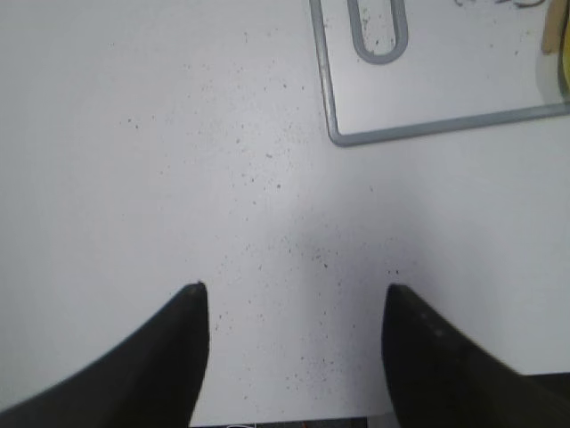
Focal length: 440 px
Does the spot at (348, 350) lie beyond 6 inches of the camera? yes
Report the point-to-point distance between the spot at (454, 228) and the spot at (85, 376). About 12.0 inches.
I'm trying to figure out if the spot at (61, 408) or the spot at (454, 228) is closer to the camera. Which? The spot at (61, 408) is closer to the camera.
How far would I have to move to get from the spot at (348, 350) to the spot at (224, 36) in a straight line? My estimate is 10.4 inches.
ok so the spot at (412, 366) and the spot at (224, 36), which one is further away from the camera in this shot The spot at (224, 36) is the farther one.
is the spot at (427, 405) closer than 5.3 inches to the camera yes
